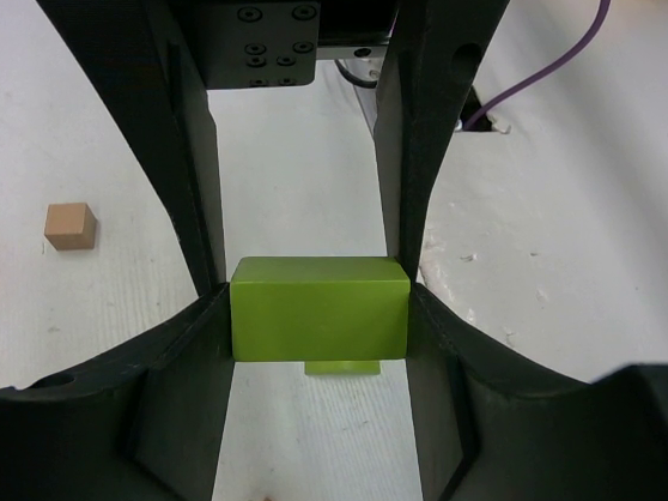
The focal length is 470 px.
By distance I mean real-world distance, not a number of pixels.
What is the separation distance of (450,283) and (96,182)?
0.977 ft

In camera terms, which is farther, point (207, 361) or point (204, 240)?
point (204, 240)

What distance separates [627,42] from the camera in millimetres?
555

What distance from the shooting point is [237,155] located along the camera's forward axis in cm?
40.5

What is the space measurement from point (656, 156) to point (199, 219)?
0.515 meters

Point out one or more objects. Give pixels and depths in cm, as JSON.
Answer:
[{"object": "block", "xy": [320, 308], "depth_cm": 14.7}]

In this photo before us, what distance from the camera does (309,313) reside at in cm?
14.7

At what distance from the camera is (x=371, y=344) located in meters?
0.152

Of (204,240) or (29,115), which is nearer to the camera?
(204,240)

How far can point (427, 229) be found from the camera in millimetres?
399

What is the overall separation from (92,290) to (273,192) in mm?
156

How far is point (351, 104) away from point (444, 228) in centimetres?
15.1

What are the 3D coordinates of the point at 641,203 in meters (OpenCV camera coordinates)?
(0.300, -0.046, 0.445)

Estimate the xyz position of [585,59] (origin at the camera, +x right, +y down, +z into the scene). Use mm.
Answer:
(293, -222, 529)

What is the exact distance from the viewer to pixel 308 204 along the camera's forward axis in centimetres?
39.3

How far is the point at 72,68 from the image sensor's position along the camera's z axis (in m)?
0.423

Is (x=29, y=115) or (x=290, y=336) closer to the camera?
(x=290, y=336)

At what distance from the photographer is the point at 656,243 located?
42.5cm
